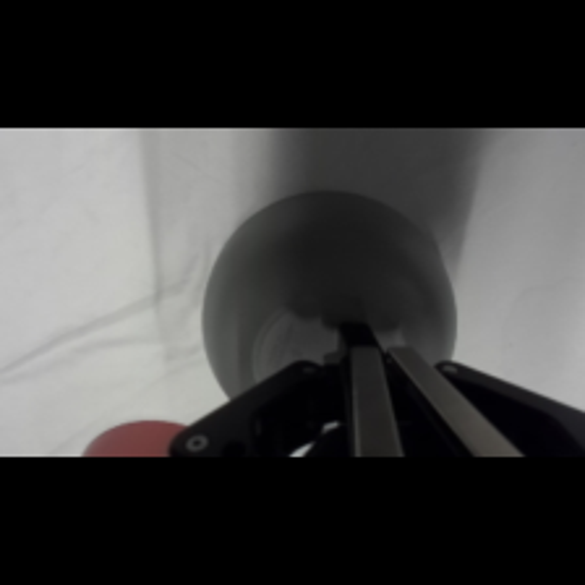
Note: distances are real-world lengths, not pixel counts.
how far between the spot at (327, 301) and the spot at (312, 262)
The estimated distance from the spot at (312, 262) to the spot at (327, 301) is 22 mm.
depth from camera for the spot at (346, 165)
The distance from the camera to the spot at (346, 165) is 199 mm.
What's the range from the camera to the spot at (249, 314)?
The distance from the camera to the spot at (249, 314) is 165 mm.
What's the camera depth reading for the spot at (327, 301)?
Looking through the camera, the spot at (327, 301) is about 152 mm away.
Depth to the spot at (312, 262), please.
The distance between the lens and the spot at (312, 262) is 159 mm.
How far is the spot at (338, 165) from me, looking through this camera?
The distance from the camera to the spot at (338, 165) comes out to 199 mm.
Please give distance of the spot at (411, 233) from the spot at (346, 165).
The distance from the spot at (411, 233) to the spot at (346, 165) is 59 mm.
